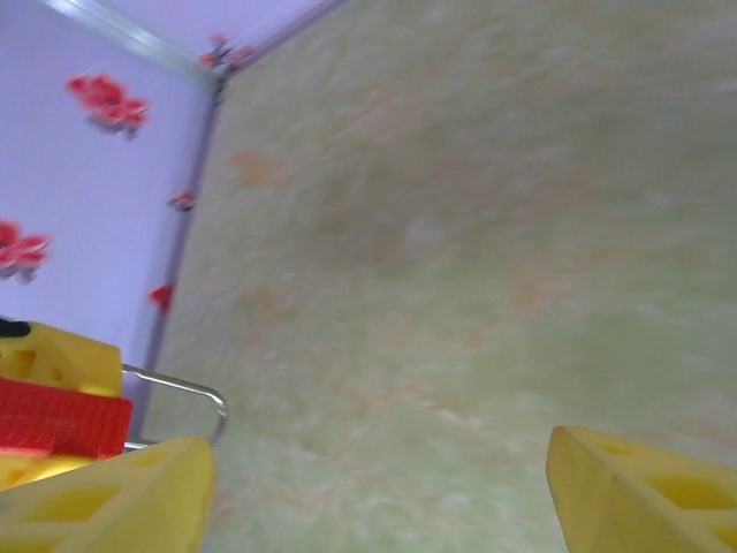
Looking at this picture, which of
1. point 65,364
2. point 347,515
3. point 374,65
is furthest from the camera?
point 374,65

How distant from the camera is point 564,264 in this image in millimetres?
282

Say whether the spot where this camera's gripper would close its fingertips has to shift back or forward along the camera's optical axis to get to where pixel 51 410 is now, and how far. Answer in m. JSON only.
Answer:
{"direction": "forward", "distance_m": 0.041}

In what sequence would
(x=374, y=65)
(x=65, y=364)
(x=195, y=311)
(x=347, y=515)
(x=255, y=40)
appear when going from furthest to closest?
(x=255, y=40), (x=195, y=311), (x=374, y=65), (x=347, y=515), (x=65, y=364)

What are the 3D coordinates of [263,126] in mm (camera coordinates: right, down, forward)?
(-152, -212, 626)

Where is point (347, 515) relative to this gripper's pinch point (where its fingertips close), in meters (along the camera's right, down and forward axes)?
(-0.021, 0.154, 0.263)

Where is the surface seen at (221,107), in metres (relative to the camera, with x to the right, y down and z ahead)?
(-0.253, -0.286, 0.753)

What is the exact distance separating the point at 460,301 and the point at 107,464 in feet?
0.908

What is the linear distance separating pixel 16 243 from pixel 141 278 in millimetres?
177

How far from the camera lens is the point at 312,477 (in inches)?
15.49

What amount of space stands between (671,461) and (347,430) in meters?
0.328

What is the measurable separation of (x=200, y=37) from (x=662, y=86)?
0.707m

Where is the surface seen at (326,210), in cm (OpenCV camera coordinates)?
(-4.7, -7.0, 47.2)

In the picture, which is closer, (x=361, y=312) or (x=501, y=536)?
(x=501, y=536)

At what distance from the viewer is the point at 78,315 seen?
698mm

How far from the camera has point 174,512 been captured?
78 mm

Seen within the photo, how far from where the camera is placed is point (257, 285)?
21.07 inches

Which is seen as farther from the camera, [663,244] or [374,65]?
[374,65]

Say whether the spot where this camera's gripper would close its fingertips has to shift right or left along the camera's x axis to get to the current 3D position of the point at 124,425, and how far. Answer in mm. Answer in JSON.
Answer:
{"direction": "left", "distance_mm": 84}

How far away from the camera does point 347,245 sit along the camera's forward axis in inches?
17.14

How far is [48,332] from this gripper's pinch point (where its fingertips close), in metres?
0.130

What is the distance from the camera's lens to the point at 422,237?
370 millimetres

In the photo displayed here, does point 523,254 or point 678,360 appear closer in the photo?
point 678,360

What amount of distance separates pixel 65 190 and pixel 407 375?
2.095ft

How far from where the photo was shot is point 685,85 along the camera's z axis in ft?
0.842

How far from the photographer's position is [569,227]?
0.285 m

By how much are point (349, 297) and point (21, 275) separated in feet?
1.785
